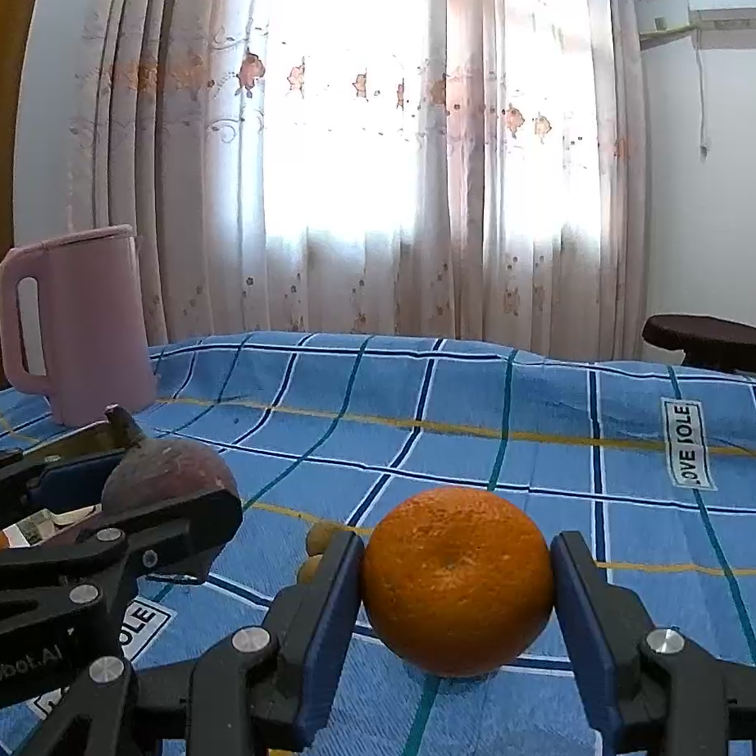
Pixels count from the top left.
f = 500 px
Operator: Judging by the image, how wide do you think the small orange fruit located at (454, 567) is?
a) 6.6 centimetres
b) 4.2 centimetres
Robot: b)
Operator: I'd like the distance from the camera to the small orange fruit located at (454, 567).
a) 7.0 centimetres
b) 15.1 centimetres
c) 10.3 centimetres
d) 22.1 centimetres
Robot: c)
